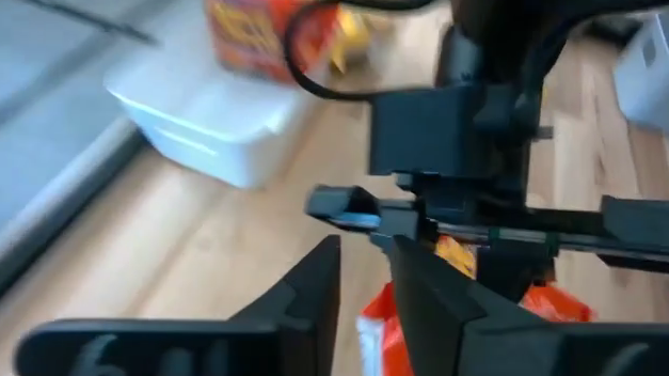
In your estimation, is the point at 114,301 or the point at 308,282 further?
the point at 114,301

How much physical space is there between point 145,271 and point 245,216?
9.3 cm

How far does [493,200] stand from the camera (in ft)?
0.529

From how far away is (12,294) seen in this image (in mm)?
265

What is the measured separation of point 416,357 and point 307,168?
28.6 cm

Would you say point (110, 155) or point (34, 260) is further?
point (110, 155)

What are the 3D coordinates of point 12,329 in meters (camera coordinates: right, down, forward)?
(-0.236, 0.103, 0.252)

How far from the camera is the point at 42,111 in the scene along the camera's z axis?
4.839 ft

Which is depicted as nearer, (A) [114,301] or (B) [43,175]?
(A) [114,301]

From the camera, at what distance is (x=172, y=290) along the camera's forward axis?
277mm

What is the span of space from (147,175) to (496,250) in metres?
0.315

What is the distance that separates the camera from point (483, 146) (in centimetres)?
12.7

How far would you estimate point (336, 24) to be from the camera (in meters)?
0.367

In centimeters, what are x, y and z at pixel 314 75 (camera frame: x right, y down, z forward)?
(-2.2, -11.9, 36.8)

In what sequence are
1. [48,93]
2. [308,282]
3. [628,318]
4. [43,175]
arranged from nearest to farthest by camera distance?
[308,282] → [628,318] → [43,175] → [48,93]

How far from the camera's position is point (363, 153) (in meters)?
0.375

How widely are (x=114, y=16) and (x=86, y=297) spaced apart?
218.3 cm

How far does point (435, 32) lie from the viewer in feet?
1.701

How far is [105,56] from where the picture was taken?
1.710m

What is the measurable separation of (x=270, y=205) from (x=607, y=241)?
257 mm

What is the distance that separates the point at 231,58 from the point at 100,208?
8.30 inches

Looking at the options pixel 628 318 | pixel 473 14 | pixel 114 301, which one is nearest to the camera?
pixel 473 14

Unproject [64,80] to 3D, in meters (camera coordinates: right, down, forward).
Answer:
(-1.240, -0.492, 1.589)
